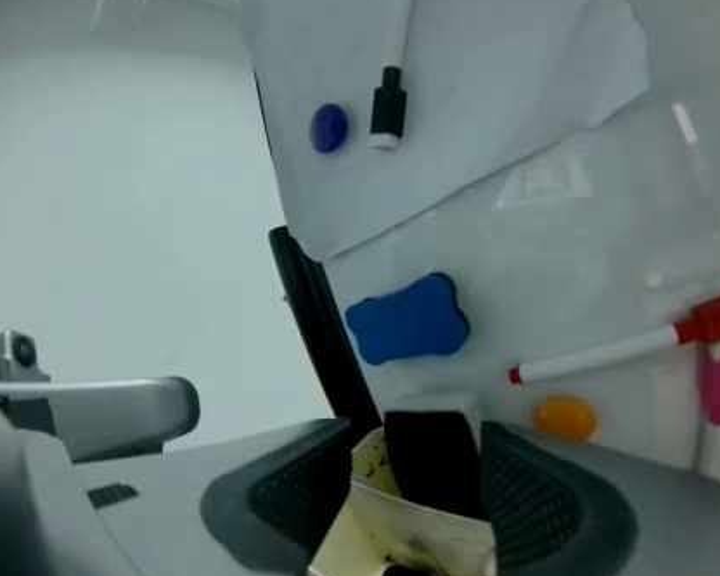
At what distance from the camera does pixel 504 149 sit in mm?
88

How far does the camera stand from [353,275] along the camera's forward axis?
16.4 cm

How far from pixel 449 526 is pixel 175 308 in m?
1.349

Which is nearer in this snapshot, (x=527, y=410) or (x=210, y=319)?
(x=527, y=410)

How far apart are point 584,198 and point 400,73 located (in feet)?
0.338

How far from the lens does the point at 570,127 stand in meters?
0.069

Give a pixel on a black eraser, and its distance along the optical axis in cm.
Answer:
[433, 460], 12.8 cm

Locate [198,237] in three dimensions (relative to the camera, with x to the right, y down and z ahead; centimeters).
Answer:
(-82.8, -25.3, 126.8)

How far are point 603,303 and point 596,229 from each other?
3.0 centimetres

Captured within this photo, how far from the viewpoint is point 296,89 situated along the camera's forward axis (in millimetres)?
161

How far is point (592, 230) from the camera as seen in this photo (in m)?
0.073

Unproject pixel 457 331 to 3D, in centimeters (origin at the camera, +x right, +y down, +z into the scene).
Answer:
(4.5, 2.0, 11.5)

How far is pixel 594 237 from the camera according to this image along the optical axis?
0.241 ft

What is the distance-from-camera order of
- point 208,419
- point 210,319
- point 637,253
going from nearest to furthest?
point 637,253 → point 208,419 → point 210,319

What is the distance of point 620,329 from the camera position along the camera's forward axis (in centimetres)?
7.2

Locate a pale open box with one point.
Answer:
(407, 544)

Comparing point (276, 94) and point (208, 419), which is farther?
point (208, 419)

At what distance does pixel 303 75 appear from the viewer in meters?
0.154

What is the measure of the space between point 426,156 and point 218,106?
6.655ft
